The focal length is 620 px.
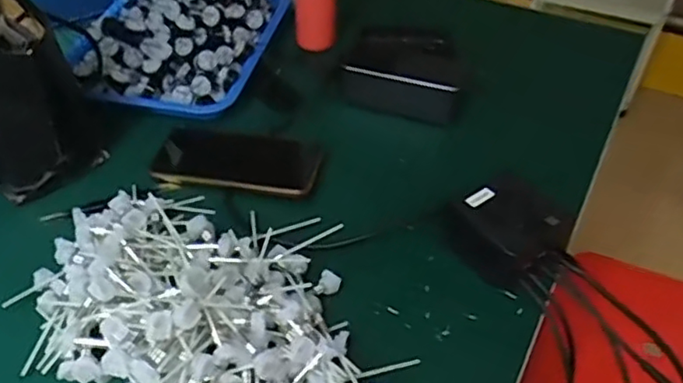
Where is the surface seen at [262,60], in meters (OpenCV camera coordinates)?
(-0.092, -0.152, 0.721)

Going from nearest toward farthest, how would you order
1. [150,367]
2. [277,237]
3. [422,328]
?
[150,367]
[422,328]
[277,237]

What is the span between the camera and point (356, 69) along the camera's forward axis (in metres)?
0.678

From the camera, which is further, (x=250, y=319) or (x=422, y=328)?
(x=422, y=328)

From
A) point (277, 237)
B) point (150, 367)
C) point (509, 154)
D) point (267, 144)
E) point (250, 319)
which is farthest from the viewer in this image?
point (509, 154)

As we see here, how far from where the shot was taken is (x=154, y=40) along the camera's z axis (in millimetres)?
680

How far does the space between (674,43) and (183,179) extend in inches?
89.27

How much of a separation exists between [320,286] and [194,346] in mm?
117

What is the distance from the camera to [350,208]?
57.9 centimetres

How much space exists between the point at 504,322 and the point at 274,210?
22.7cm

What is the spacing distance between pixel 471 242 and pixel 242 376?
0.221 m

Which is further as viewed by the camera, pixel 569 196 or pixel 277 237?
pixel 569 196

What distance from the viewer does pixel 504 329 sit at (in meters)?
0.504

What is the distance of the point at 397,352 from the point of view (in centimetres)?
48.1

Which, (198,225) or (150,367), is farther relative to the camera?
(198,225)

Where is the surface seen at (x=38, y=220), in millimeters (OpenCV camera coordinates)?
(-275, 26, 552)

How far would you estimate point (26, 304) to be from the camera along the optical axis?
0.489 metres

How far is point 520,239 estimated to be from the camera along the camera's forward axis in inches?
19.83

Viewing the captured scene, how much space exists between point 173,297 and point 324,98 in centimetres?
33.8

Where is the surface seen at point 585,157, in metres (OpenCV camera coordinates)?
(0.270, -0.038, 0.700)

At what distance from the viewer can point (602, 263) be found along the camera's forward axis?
0.947 m

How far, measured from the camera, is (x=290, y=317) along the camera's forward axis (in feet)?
1.454

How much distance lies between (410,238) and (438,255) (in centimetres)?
3.3
